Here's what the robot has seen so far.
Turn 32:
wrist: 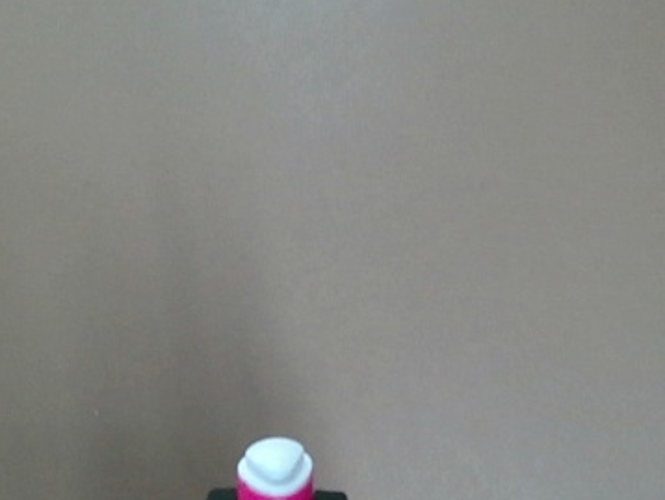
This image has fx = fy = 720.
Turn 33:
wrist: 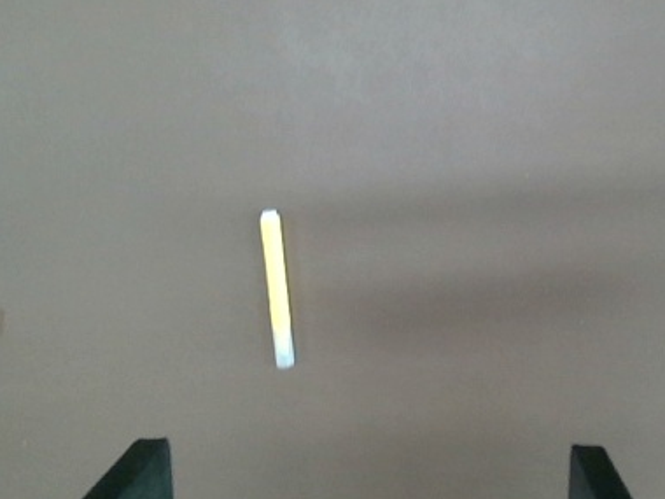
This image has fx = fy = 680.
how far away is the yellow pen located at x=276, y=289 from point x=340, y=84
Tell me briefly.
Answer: ~179 millimeters
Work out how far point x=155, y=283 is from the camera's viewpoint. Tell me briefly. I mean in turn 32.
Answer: It's 320 millimeters away.
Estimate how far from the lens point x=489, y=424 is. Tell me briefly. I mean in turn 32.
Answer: The camera is 299 millimeters from point x=489, y=424.
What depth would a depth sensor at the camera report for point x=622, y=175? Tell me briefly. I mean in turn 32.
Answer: Around 342 millimeters.
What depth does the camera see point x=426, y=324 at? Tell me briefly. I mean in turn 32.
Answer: The depth is 315 millimeters.
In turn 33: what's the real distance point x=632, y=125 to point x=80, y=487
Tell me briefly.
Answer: Roughly 575 millimeters in a straight line.
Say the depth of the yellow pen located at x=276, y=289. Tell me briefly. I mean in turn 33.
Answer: Maybe 584 millimeters.
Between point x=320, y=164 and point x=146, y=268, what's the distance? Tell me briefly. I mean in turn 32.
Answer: 94 millimeters or so.
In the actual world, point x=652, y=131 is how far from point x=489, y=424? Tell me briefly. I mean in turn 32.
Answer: Straight line: 167 millimeters.
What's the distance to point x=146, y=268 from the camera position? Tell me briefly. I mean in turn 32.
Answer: Estimated at 323 millimeters.
